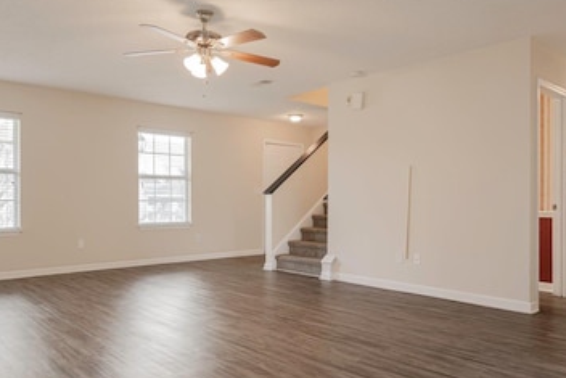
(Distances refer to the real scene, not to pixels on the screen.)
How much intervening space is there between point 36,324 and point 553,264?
17.6 feet

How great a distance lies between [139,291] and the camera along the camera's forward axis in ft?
17.7

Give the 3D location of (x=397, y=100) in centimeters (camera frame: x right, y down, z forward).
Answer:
(141, -106, 540)

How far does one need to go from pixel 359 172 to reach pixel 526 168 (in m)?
2.10

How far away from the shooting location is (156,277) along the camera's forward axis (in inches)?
252

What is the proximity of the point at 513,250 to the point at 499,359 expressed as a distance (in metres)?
1.62

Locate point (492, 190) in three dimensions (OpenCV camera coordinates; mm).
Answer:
(2138, 21, 4441)

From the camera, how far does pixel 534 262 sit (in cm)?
422

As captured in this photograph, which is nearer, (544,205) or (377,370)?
(377,370)

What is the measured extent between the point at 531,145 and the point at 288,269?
153 inches

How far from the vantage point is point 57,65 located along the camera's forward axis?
5.51 m

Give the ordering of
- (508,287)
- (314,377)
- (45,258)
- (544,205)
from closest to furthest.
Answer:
(314,377) < (508,287) < (544,205) < (45,258)

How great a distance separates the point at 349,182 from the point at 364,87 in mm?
1243

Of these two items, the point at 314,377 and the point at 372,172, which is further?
the point at 372,172

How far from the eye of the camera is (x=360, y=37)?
14.4 feet

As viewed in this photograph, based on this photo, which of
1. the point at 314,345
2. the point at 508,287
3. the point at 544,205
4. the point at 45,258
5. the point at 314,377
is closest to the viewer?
the point at 314,377

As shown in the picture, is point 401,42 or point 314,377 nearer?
point 314,377

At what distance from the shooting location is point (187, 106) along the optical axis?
797 cm

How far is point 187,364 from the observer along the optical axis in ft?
9.79

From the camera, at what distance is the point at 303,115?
343 inches

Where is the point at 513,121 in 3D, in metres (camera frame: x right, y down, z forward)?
(2.27, -0.66, 4.30)

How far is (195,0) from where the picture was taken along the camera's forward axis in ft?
11.9

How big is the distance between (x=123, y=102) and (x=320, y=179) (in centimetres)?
356
